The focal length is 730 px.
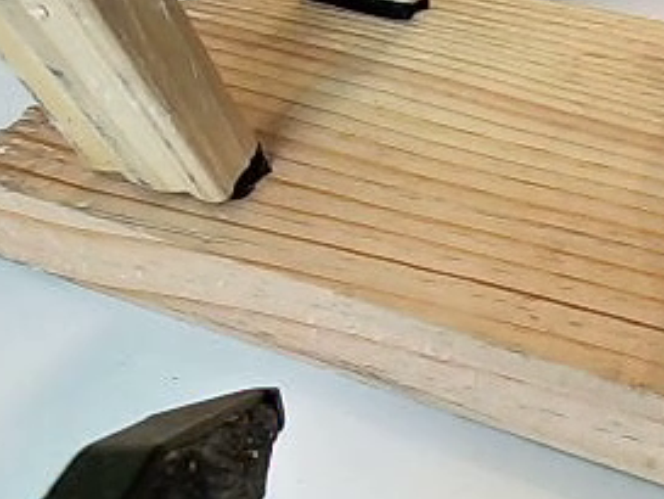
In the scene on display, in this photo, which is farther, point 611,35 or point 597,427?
point 611,35

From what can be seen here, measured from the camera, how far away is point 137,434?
81mm

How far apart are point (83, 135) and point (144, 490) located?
0.388ft

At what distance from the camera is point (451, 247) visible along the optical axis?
0.152m

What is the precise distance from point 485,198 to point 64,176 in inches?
3.77

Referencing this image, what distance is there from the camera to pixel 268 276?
155mm

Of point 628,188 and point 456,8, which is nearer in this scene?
point 628,188

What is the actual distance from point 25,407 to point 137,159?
62 millimetres

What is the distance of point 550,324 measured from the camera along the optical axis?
134 mm

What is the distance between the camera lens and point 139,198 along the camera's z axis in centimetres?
17.5

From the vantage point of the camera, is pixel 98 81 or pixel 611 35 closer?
pixel 98 81

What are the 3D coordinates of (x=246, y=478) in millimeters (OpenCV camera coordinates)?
(-10, 28, 90)

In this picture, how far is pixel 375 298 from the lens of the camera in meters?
0.145

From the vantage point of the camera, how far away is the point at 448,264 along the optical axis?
0.149 m

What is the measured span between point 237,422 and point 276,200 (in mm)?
87

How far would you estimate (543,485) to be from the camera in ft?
0.465

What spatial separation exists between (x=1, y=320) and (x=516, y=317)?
0.133m

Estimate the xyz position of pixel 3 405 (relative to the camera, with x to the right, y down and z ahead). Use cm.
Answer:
(-7.4, 3.6, 17.9)

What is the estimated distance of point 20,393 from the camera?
0.181 meters

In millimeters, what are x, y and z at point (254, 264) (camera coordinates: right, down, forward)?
(-15, 3, 156)

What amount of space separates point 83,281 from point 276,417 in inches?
4.38
